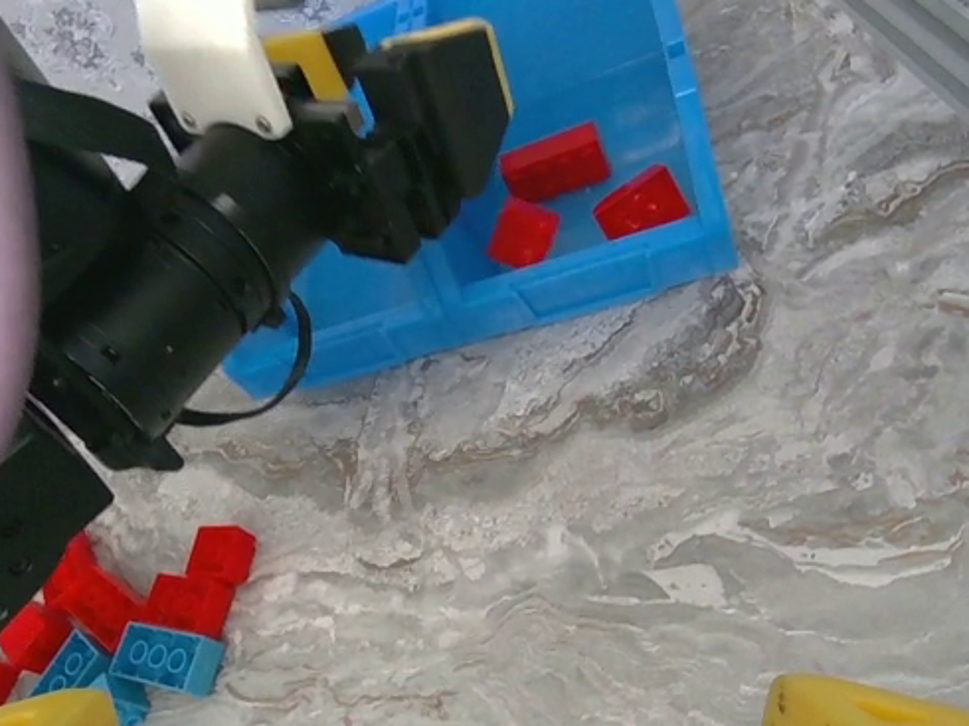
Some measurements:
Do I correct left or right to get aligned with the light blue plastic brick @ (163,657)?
Left.
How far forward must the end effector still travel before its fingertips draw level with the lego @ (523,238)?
15.6 inches.
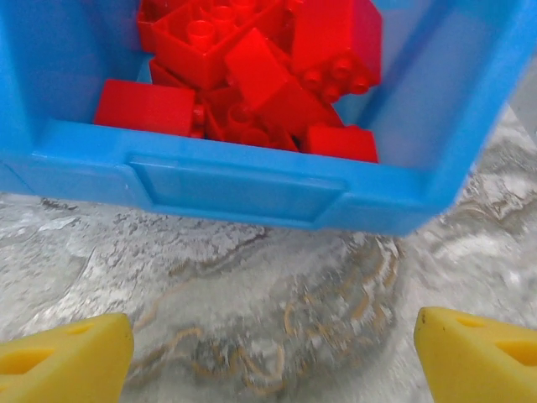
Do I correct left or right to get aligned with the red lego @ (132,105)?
Left.
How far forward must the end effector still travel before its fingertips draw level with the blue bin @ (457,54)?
1.8 inches.
